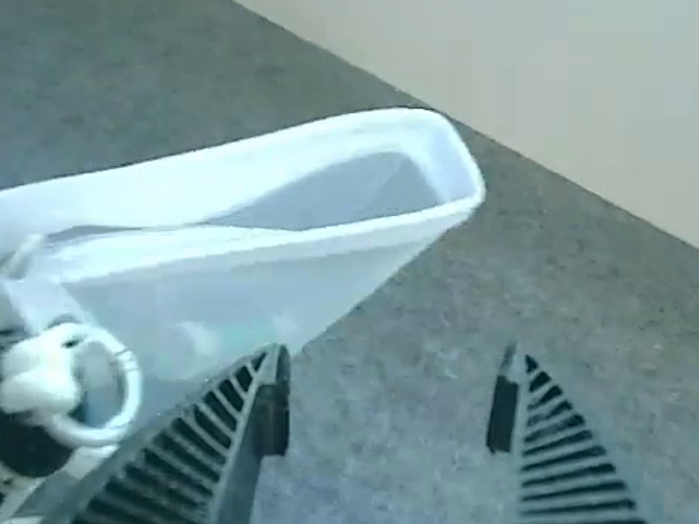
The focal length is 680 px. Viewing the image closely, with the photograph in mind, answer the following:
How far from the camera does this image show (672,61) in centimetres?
44.3

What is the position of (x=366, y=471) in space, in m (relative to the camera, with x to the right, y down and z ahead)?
(0.008, 0.100, 0.330)

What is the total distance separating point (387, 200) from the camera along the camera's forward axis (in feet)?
0.603

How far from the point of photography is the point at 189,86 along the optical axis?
471 mm

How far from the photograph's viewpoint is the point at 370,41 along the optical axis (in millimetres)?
524

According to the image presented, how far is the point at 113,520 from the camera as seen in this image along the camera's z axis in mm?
83

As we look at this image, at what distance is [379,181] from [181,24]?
1.296ft

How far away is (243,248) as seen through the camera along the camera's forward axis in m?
0.147

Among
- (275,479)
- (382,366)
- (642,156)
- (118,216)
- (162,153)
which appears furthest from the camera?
(642,156)

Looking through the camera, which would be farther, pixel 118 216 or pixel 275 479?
pixel 275 479

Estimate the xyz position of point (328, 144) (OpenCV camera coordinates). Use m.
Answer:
(-0.005, -0.029, 0.165)

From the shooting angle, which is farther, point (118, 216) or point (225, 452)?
point (118, 216)

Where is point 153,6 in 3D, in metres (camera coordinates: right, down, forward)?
(-0.152, -0.197, 0.519)

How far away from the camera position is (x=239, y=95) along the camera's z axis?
480 millimetres

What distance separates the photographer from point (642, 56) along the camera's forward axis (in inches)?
17.67

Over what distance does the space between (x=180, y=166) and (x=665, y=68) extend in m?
0.404

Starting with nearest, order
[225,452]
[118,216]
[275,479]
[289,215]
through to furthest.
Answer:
[225,452], [118,216], [289,215], [275,479]

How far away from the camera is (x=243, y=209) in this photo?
15.7 cm

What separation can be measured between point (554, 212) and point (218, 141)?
0.246m

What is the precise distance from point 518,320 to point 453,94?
197 mm

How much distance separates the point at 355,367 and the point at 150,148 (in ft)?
0.623

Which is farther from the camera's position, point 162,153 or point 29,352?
point 162,153

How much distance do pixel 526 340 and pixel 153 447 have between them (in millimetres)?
344
